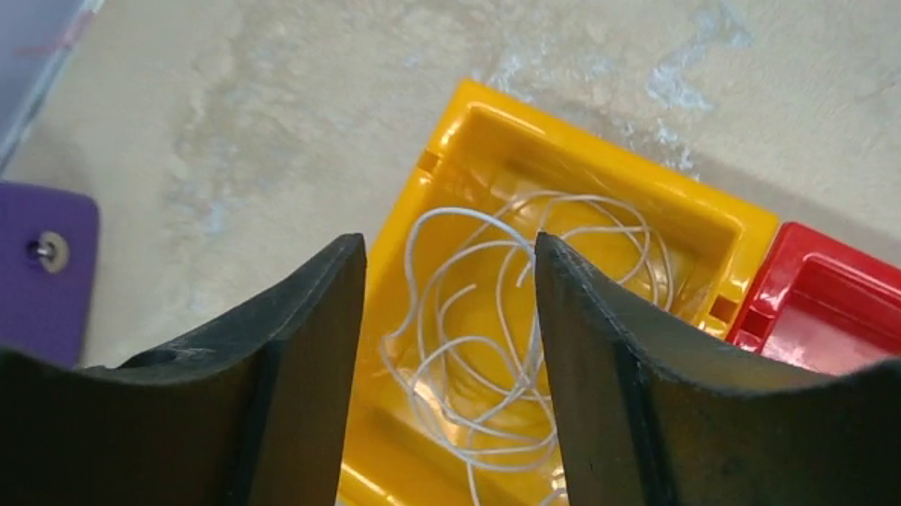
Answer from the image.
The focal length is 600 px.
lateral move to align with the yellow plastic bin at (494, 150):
0.018 m to the right.
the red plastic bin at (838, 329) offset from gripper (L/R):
0.160 m to the right.
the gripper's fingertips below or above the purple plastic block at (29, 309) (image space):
Above.
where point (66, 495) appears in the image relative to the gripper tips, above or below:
Below.
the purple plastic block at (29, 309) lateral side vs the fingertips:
Left.
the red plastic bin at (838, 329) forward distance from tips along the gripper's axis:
0.025 m.
